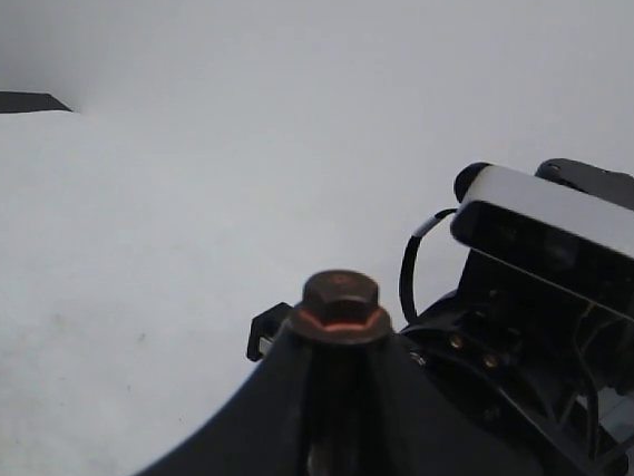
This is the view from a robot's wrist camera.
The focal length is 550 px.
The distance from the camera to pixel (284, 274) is 717mm.
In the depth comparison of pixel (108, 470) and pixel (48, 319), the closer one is pixel (108, 470).
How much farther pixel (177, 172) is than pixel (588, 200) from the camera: 583mm.
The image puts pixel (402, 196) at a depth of 665mm.
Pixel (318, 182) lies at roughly 692mm from the camera.
